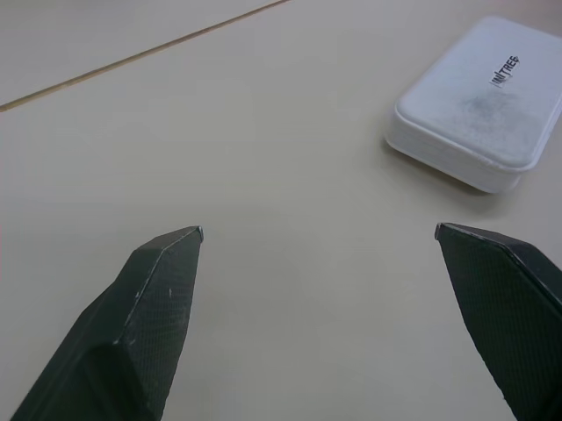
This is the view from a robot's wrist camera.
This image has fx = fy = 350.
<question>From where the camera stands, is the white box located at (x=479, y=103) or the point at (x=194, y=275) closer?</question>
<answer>The point at (x=194, y=275).</answer>
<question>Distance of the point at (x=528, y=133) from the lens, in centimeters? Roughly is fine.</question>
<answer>19 cm.</answer>
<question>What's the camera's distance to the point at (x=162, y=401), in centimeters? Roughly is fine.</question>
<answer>7 cm.</answer>
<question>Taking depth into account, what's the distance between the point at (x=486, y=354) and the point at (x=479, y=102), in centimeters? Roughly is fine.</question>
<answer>17 cm.</answer>
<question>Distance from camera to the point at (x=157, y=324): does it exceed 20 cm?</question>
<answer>No.</answer>
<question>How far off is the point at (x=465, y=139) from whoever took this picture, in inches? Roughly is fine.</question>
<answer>7 in.</answer>
